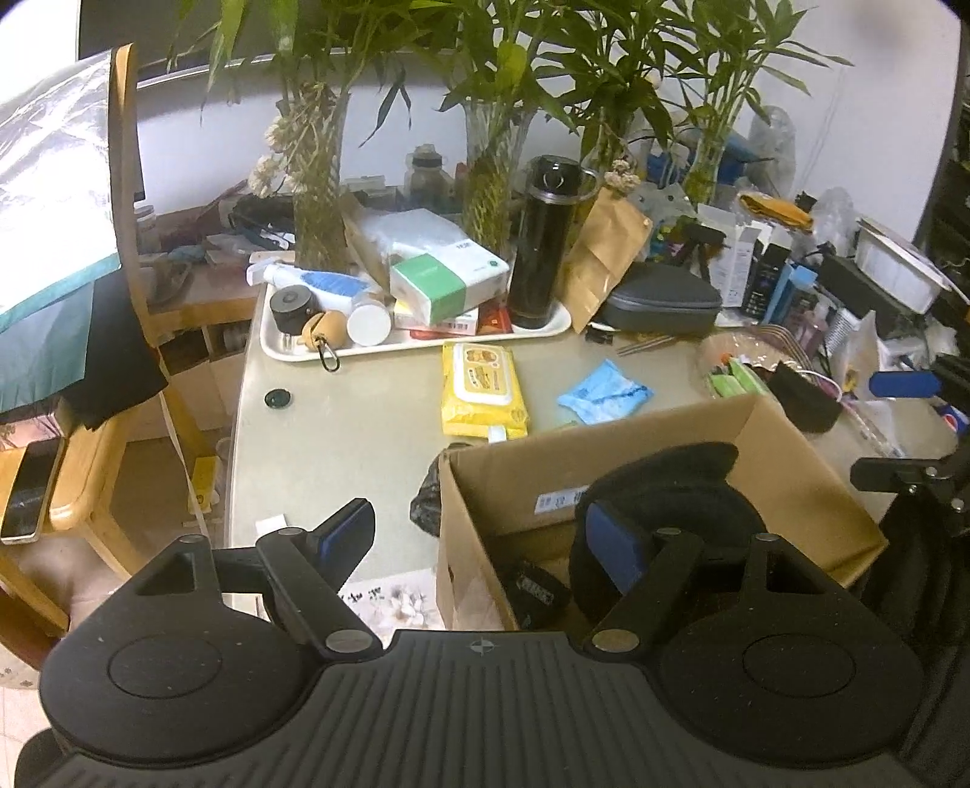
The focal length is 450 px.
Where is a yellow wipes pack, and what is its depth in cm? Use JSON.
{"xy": [483, 403], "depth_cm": 45.2}
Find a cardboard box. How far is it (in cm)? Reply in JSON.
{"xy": [510, 496], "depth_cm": 26.5}
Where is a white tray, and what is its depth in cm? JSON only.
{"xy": [277, 346], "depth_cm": 53.1}
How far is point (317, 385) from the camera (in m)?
0.50
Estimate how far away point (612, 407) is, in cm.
50.9
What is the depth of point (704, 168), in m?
0.72
